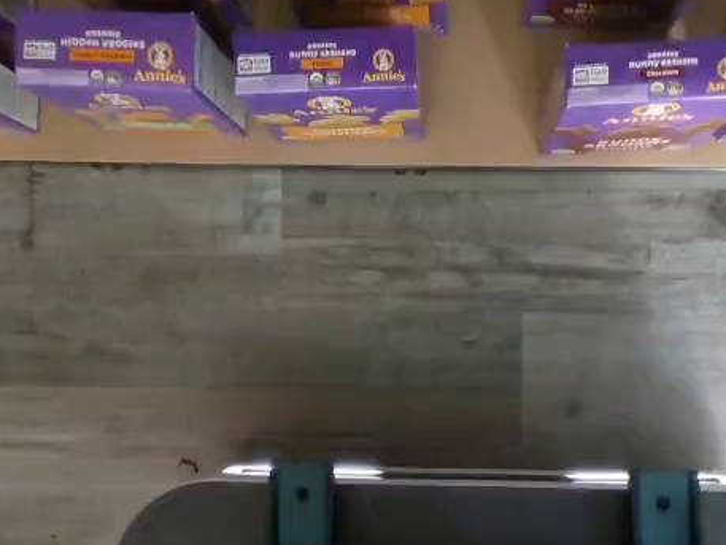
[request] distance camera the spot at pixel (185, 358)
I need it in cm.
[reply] Approximately 100.1 cm.
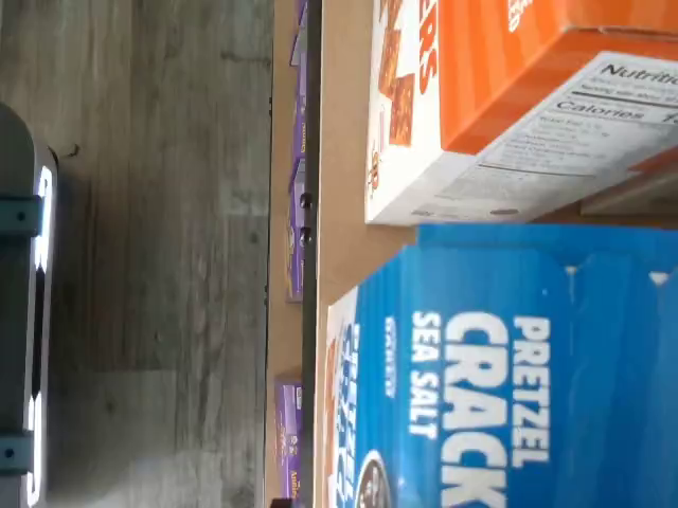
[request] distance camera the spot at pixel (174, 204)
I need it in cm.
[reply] Approximately 102.9 cm.
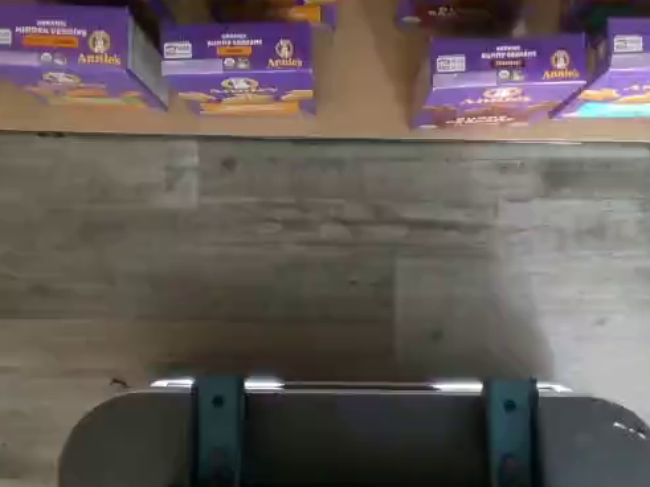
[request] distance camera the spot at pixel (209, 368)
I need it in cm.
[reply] Approximately 99.2 cm.
